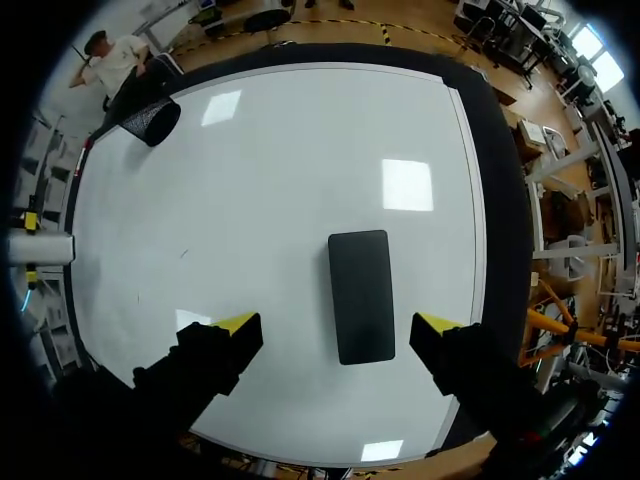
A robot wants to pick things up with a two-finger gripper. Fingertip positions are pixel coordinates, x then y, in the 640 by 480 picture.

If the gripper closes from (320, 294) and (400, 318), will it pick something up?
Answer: Yes

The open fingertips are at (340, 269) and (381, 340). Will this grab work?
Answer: No

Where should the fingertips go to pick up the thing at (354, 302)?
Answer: [[321, 299], [396, 290]]

